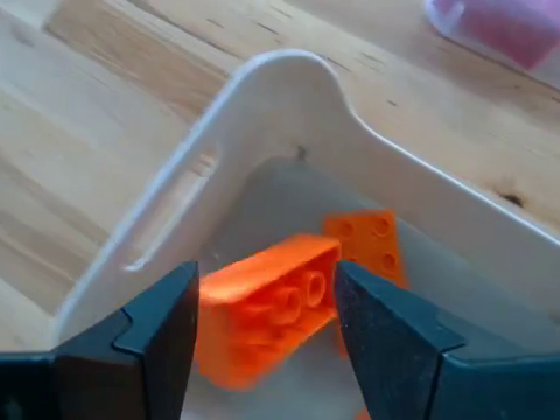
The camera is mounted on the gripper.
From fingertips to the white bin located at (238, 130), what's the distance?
6.8cm
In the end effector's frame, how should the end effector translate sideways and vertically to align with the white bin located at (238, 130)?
left: 1.0cm / up: 3.3cm
